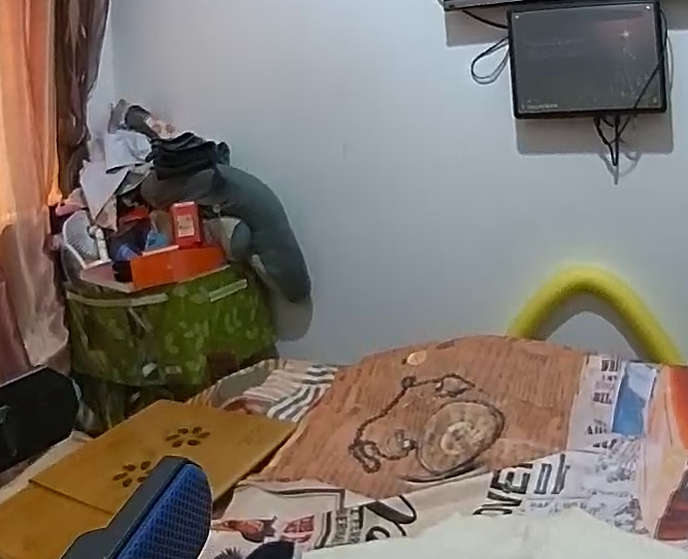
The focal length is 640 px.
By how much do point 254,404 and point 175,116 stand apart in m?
1.34

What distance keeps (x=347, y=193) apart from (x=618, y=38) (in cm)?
91.0

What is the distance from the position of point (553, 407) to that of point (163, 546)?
85.2 cm

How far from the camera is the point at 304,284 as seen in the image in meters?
2.01

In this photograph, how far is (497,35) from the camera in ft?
5.29

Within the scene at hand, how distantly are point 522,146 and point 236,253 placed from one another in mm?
896

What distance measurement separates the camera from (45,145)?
202.9 centimetres

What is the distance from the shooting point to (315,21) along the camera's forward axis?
1.86m

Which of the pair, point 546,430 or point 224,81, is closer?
point 546,430

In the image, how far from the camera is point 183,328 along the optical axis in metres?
1.76

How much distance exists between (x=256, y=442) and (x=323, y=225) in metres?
1.07

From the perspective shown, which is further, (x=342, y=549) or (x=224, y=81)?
(x=224, y=81)

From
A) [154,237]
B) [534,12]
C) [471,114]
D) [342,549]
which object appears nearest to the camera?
[342,549]

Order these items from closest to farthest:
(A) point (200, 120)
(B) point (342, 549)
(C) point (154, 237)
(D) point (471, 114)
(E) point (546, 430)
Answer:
(B) point (342, 549) < (E) point (546, 430) < (D) point (471, 114) < (C) point (154, 237) < (A) point (200, 120)

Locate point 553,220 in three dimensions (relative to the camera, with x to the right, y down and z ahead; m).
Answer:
(0.559, -0.162, 1.649)

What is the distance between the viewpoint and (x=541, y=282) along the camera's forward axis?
1702 mm

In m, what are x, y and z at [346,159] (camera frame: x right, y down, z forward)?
(0.001, -0.360, 1.908)

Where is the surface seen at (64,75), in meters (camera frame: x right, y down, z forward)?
(-1.039, -0.720, 2.080)

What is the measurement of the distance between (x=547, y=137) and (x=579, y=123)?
9.6 cm

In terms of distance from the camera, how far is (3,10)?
1.81m

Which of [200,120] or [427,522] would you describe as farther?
[200,120]

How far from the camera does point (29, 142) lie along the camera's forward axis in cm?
194.9

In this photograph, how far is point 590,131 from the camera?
5.082ft
